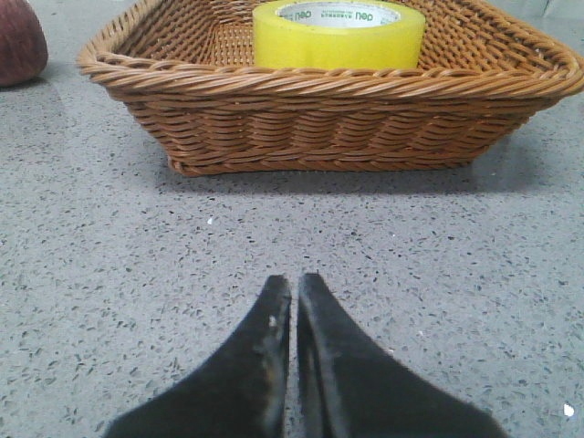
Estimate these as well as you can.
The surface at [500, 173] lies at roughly 10.2 inches from the camera.
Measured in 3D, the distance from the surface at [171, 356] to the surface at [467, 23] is 11.6 inches.
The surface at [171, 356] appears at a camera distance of 6.1 inches.
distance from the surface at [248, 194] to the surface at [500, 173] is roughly 5.7 inches
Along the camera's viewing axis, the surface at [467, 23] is 12.6 inches out.
